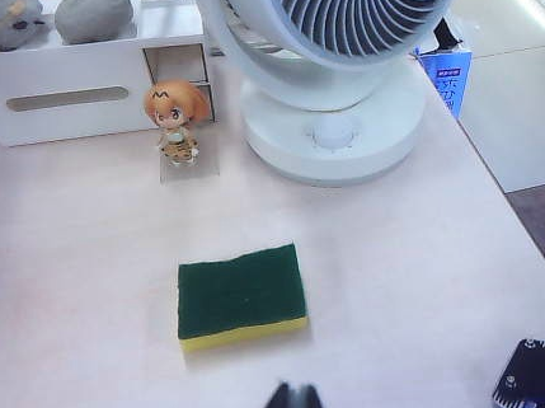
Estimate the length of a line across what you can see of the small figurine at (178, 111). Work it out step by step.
Actual span ≈ 8.1 cm
Edge pixels: (167, 82), (195, 156)
Apparent span = √((195 − 167)² + (156 − 82)²) = 79 px
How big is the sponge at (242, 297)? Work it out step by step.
Actual span ≈ 10.1 cm
Edge pixels: (178, 309), (302, 286)
Apparent span = √((302 − 178)² + (309 − 286)²) = 126 px
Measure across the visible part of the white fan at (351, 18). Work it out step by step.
Actual span ≈ 21.3 cm
Edge pixels: (203, 18), (440, 18)
Apparent span = 440 − 203 = 237 px
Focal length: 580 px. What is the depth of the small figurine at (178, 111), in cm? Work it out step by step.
Depth = focal length × actual span ÷ apparent span = 580 × 8.1 ÷ 79 = 59.5 cm
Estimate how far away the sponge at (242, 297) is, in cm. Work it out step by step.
Depth = focal length × actual span ÷ apparent span = 580 × 10.1 ÷ 126 = 46.5 cm
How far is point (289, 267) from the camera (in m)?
0.499
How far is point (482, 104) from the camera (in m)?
1.893
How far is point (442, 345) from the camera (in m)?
0.487
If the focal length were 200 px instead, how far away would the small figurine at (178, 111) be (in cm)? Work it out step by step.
Depth = focal length × actual span ÷ apparent span = 200 × 8.1 ÷ 79 = 20.5 cm
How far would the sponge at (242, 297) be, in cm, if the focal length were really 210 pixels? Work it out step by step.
Depth = focal length × actual span ÷ apparent span = 210 × 10.1 ÷ 126 = 16.8 cm
